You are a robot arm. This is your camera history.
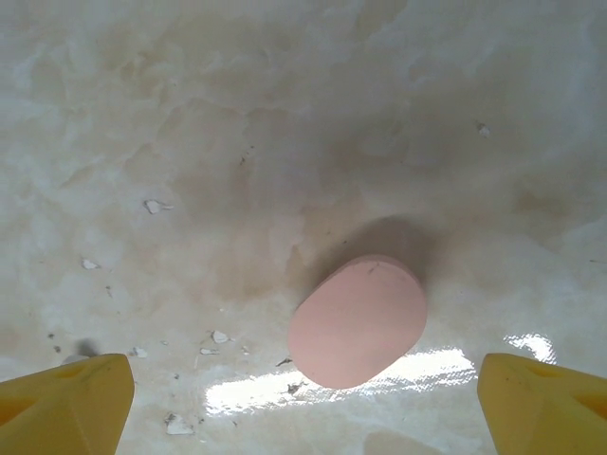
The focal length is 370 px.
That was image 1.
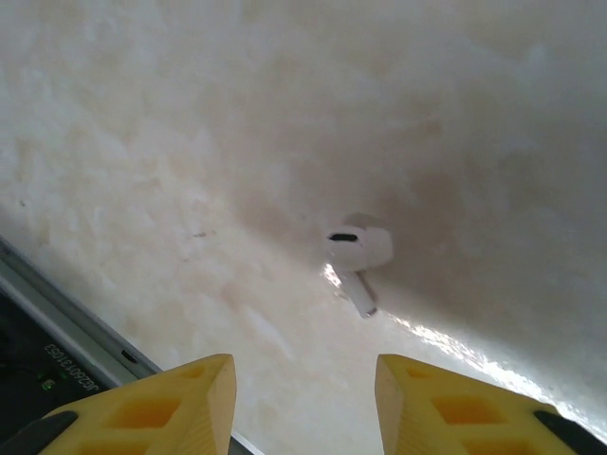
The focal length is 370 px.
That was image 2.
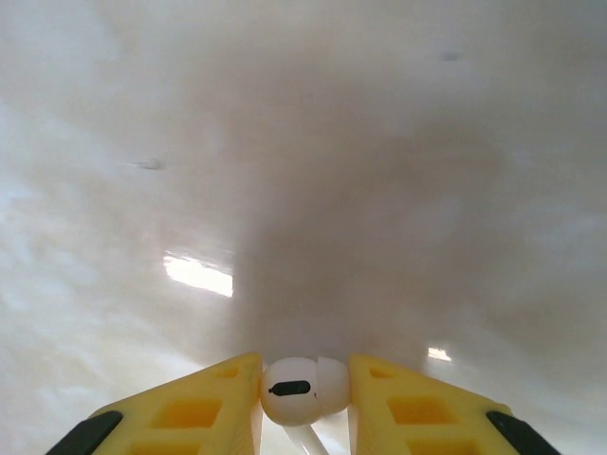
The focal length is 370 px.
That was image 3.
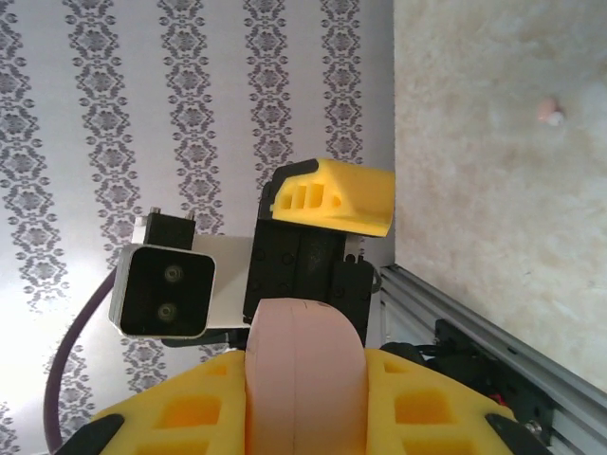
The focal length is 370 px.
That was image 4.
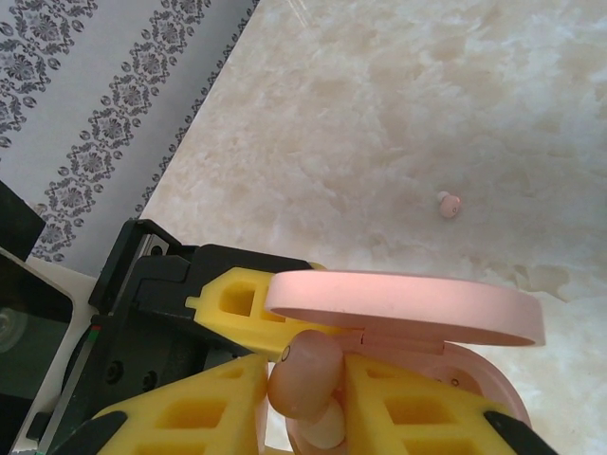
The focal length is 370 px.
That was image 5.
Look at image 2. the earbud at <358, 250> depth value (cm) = 13.1
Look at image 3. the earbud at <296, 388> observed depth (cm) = 8.2
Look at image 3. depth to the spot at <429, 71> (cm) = 7.9
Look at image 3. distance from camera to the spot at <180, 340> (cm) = 10.4
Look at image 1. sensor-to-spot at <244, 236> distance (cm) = 17.6
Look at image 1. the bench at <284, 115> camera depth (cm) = 16.6
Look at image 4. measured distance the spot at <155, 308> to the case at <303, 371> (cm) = 11.3
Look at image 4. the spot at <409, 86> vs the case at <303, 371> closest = case at <303, 371>
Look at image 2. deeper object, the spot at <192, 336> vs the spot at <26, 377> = spot at <26, 377>
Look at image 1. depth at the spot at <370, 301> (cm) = 13.9
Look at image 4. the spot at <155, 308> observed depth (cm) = 16.8
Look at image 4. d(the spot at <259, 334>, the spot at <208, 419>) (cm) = 2.5
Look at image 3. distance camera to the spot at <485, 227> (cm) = 8.6
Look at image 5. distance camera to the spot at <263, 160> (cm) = 49.6
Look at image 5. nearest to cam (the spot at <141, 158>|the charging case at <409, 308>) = charging case at <409, 308>
